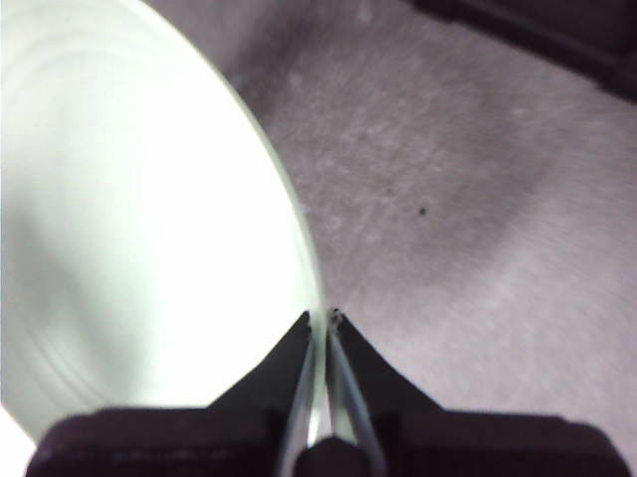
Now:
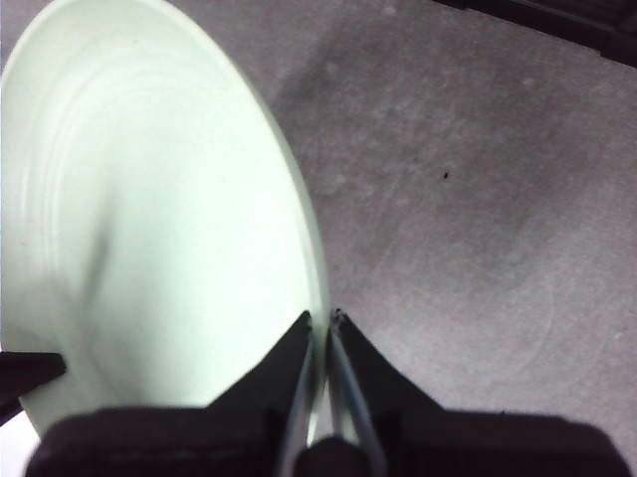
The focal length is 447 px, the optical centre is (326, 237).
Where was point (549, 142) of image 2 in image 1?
[538, 182]
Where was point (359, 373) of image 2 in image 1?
on the gripper
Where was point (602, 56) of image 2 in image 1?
[601, 89]
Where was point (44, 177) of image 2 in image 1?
out of view
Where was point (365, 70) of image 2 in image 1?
[335, 85]
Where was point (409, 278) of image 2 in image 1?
[379, 323]
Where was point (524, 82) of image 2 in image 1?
[513, 113]
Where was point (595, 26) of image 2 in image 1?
[598, 57]
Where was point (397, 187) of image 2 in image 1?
[368, 221]
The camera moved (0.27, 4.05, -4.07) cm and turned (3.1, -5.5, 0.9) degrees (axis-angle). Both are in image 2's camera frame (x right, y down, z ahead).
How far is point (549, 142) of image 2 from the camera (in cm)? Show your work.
In image 1: (538, 182)
Lens distortion: small
With the camera's turn undone = (538, 182) rotated by (-3.1, 5.5, -0.9) degrees = (591, 200)
Disparity in y = 200 − 142 = 58 px
Pixels from centre = 200 − 237 = -37 px
Depth = (focal length × move down − pixels from centre × move ahead) / disparity = (447 × 4.05 − (-37) × (-4.07)) / 58 = (1810.35 − 150.59) / 58 = 1659.76 / 58 = 28.6 cm
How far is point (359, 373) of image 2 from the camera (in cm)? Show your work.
In image 1: it moves with the camera, so can't triangulate
Depth by eye ≈ 9.3 cm
